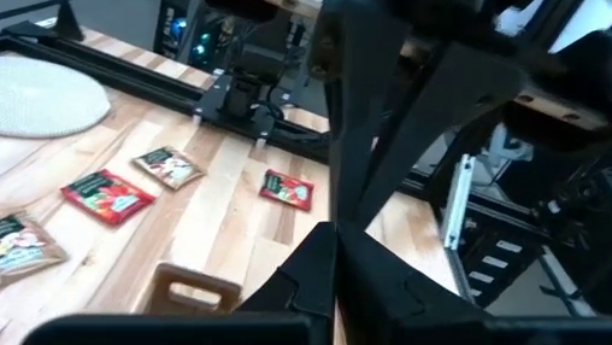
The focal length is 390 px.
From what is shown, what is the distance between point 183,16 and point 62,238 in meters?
2.399

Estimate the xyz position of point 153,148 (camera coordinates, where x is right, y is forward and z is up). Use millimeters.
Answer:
(-206, 524, 32)

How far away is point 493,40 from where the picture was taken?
0.143 metres

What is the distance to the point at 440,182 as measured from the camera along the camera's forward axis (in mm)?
671

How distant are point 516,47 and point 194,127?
0.527 m

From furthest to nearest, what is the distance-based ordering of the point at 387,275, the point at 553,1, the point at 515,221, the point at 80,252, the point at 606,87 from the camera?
the point at 515,221 → the point at 553,1 → the point at 80,252 → the point at 606,87 → the point at 387,275

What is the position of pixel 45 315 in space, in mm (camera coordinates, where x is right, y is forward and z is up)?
(-206, 302, -113)

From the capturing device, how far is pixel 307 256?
8.2cm

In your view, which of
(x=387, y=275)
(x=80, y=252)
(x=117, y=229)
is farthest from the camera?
(x=117, y=229)

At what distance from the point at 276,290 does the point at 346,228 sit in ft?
0.120

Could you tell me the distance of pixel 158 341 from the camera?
0.114ft

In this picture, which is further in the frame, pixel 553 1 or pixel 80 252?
pixel 553 1

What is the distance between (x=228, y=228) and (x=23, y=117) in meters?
0.287

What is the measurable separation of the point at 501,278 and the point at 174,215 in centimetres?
62.5

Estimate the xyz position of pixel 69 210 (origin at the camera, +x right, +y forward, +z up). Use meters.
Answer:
(-0.241, 0.391, -0.039)

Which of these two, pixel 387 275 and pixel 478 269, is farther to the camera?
pixel 478 269

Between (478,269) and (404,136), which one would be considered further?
(478,269)

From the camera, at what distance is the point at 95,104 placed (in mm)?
547

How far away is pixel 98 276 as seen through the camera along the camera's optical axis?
345 mm

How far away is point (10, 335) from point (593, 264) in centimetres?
280.2

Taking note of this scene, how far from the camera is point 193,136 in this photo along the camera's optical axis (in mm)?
584

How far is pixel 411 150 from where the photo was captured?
140mm

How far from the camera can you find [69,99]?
0.531 meters
